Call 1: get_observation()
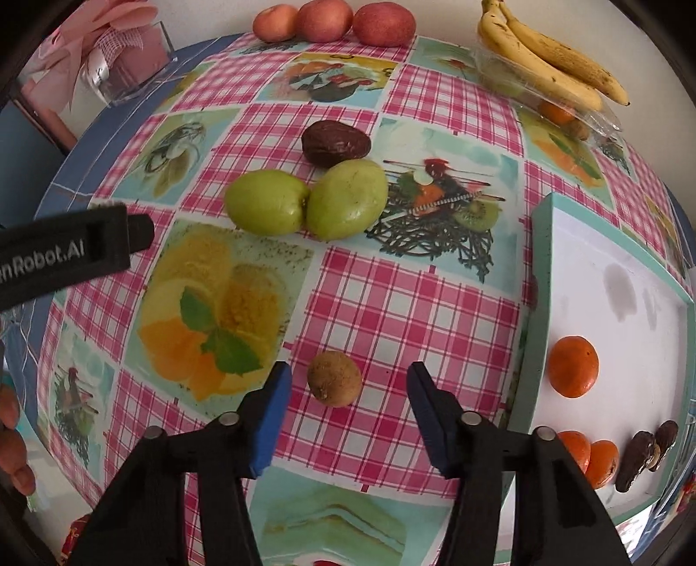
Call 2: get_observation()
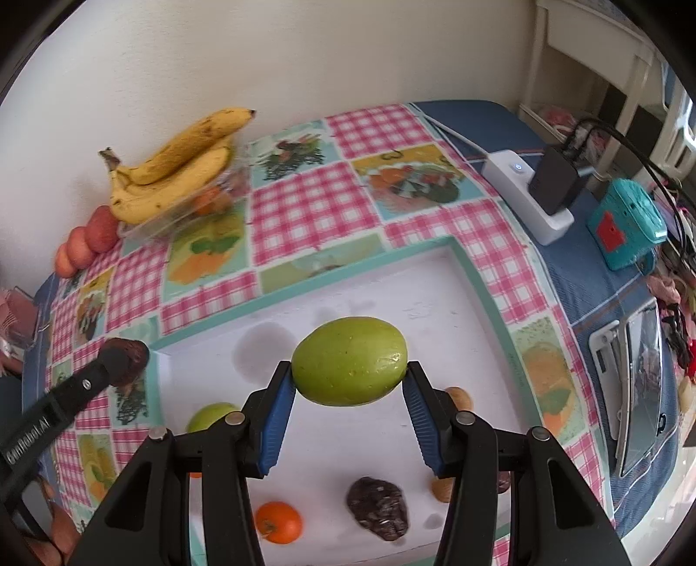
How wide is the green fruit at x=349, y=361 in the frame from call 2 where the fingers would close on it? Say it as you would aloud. five centimetres
